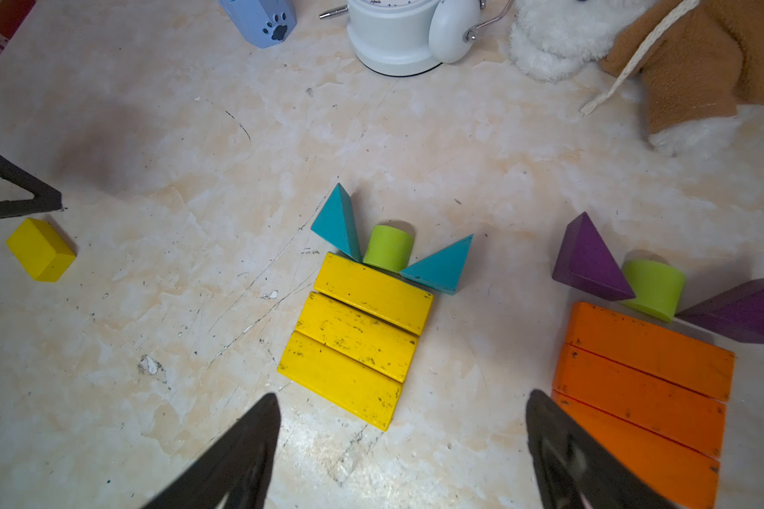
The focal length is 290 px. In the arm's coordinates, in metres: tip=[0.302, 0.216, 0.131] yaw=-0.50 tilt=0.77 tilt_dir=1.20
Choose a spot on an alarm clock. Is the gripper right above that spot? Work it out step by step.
Alarm clock: at (406, 36)
Where the gripper would land: (419, 377)
Gap right in the image ~ -0.006 m
Gap up in the image ~ 0.249 m
Image right, in the arm's axes = (cos(yaw), sin(yaw)) = (cos(-0.50), sin(-0.50)) = (0.878, -0.479)
Image up, in the arm's axes = (-sin(yaw), cos(yaw)) = (0.479, 0.878)
Move = gap right * image right + gap up * image up = -0.006 * (0.878, -0.479) + 0.249 * (0.479, 0.878) = (0.114, 0.221) m
Goal = tip + move = (0.302, 0.216) + (0.114, 0.221) = (0.416, 0.437) m
Length of the move = sqrt(0.114**2 + 0.221**2) = 0.249 m
Lined up (within 0.02 m)? 0.249 >= 0.02, so no
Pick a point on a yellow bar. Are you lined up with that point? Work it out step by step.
Yellow bar: at (360, 336)
Where the gripper would land: (419, 377)
Gap right in the image ~ -0.042 m
Gap up in the image ~ 0.026 m
Image right, in the arm's axes = (cos(yaw), sin(yaw)) = (cos(-0.50), sin(-0.50)) = (0.878, -0.479)
Image up, in the arm's axes = (-sin(yaw), cos(yaw)) = (0.479, 0.878)
Move = gap right * image right + gap up * image up = -0.042 * (0.878, -0.479) + 0.026 * (0.479, 0.878) = (-0.024, 0.043) m
Goal = tip + move = (0.302, 0.216) + (-0.024, 0.043) = (0.278, 0.259) m
Length of the move = sqrt((-0.024)**2 + 0.043**2) = 0.049 m
Lined up (within 0.02 m)? 0.049 >= 0.02, so no
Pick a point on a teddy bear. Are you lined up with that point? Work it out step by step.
Teddy bear: at (714, 55)
Where the gripper would land: (419, 377)
Gap right in the image ~ 0.193 m
Gap up in the image ~ 0.187 m
Image right, in the arm's axes = (cos(yaw), sin(yaw)) = (cos(-0.50), sin(-0.50)) = (0.878, -0.479)
Image up, in the arm's axes = (-sin(yaw), cos(yaw)) = (0.479, 0.878)
Move = gap right * image right + gap up * image up = 0.193 * (0.878, -0.479) + 0.187 * (0.479, 0.878) = (0.259, 0.072) m
Goal = tip + move = (0.302, 0.216) + (0.259, 0.072) = (0.561, 0.288) m
Length of the move = sqrt(0.259**2 + 0.072**2) = 0.269 m
Lined up (within 0.02 m)? 0.269 >= 0.02, so no
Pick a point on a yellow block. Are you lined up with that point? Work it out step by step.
Yellow block: at (349, 384)
Where the gripper would land: (419, 377)
Gap right in the image ~ -0.048 m
Gap up in the image ~ -0.004 m
Image right, in the arm's axes = (cos(yaw), sin(yaw)) = (cos(-0.50), sin(-0.50)) = (0.878, -0.479)
Image up, in the arm's axes = (-sin(yaw), cos(yaw)) = (0.479, 0.878)
Move = gap right * image right + gap up * image up = -0.048 * (0.878, -0.479) + (-0.004) * (0.479, 0.878) = (-0.044, 0.019) m
Goal = tip + move = (0.302, 0.216) + (-0.044, 0.019) = (0.258, 0.235) m
Length of the move = sqrt((-0.044)**2 + 0.019**2) = 0.048 m
Lined up (within 0.02 m)? 0.048 >= 0.02, so no
